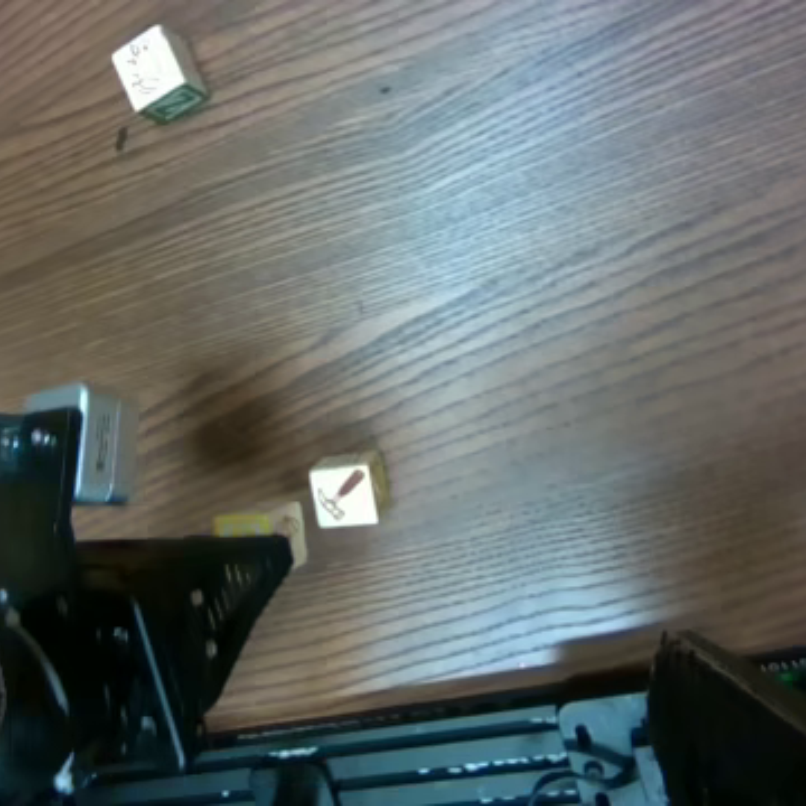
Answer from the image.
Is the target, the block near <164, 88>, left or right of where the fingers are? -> Left.
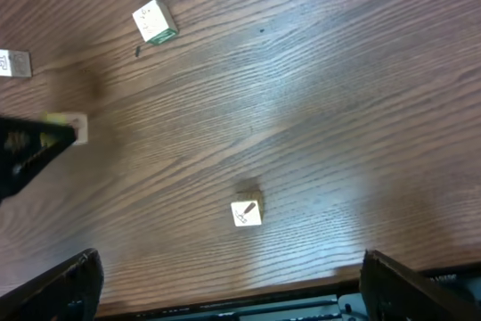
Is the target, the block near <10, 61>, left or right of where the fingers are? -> Left.
